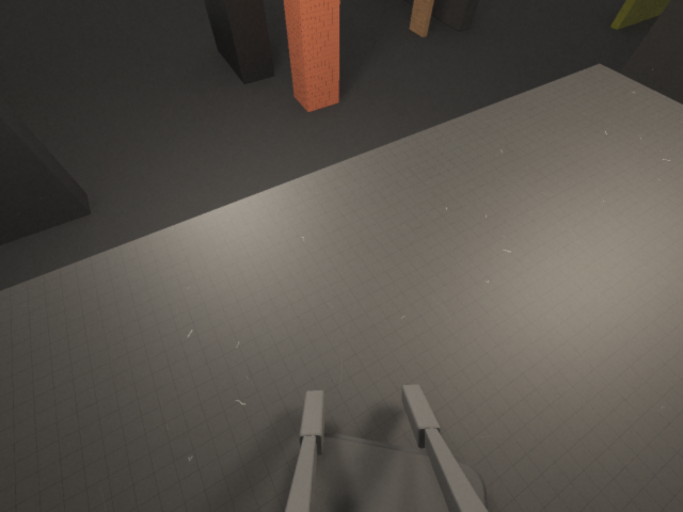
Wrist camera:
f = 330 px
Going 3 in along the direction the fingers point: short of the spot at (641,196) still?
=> Yes
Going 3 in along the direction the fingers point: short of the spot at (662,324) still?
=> No
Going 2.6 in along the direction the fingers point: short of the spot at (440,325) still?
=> No
